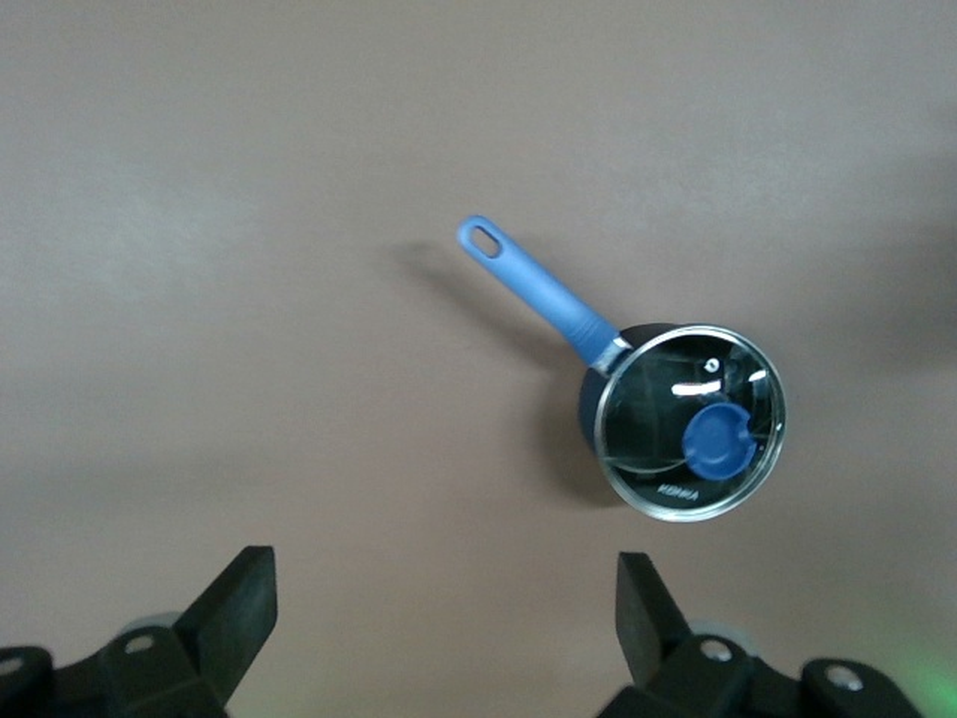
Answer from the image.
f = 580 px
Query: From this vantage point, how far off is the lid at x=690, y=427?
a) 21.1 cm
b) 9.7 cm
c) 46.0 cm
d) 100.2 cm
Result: c) 46.0 cm
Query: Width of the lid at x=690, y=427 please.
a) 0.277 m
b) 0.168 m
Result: b) 0.168 m
